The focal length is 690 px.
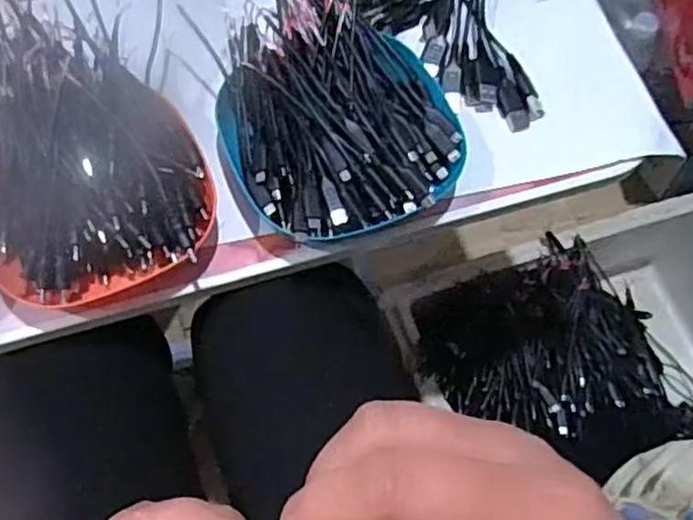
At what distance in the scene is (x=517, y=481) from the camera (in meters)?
0.163

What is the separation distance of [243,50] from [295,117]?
0.059m

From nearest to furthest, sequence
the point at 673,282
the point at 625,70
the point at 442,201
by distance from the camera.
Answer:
the point at 442,201 → the point at 625,70 → the point at 673,282

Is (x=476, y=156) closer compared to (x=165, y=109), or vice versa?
(x=165, y=109)

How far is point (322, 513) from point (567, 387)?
1.950 feet

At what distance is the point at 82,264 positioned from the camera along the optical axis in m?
0.385

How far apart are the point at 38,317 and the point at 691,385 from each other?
0.838 metres

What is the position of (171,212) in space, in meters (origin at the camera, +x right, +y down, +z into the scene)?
(-0.100, -0.027, 0.385)

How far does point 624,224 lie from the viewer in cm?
88.8

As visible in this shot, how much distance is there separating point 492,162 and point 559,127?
5.3 cm

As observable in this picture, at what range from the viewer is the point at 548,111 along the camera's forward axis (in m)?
0.480

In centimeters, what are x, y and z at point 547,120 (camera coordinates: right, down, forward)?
(13.1, -9.1, 47.8)

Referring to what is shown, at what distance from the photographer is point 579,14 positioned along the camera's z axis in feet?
1.690

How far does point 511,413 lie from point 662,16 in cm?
52.3

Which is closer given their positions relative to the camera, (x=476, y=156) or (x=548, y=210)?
(x=476, y=156)

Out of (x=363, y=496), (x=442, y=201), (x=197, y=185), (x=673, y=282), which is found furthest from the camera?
(x=673, y=282)

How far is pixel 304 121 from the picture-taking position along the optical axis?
0.421m

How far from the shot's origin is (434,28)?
1.624ft

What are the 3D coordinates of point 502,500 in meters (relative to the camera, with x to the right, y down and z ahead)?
(0.036, 0.056, 0.161)

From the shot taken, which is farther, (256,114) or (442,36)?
(442,36)

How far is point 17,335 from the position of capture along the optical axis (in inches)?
15.30

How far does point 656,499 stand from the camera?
0.250 m

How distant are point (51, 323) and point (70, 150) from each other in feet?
0.333
